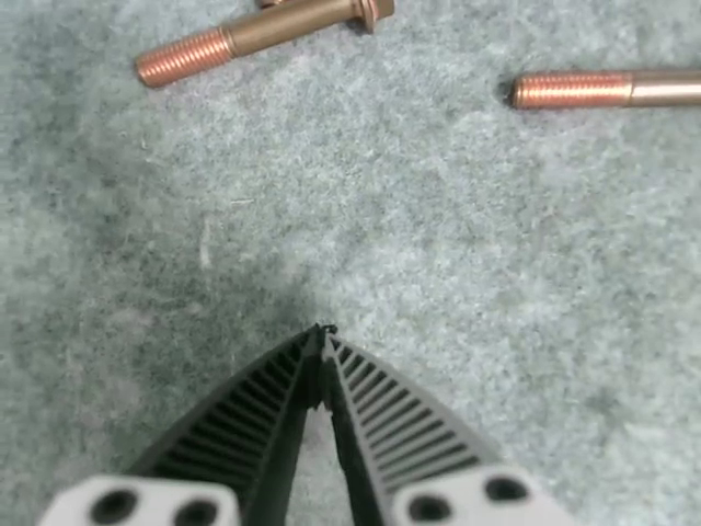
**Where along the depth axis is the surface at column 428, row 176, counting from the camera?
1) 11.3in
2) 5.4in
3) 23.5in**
2)

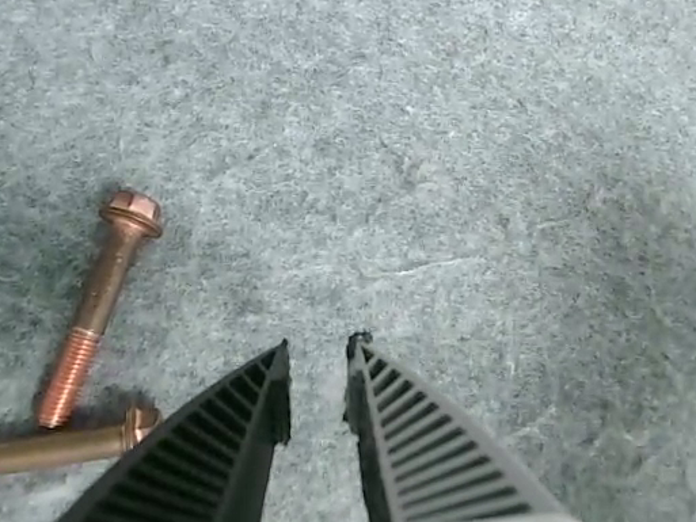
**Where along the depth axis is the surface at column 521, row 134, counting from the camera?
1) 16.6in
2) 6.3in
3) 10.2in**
3)

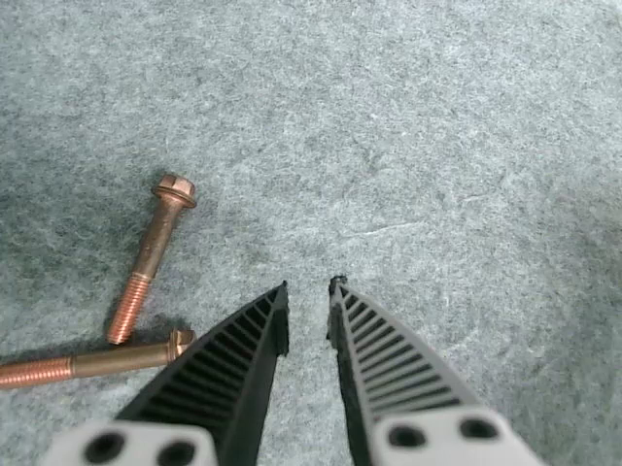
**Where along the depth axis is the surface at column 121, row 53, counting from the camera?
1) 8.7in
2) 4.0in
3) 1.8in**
1)

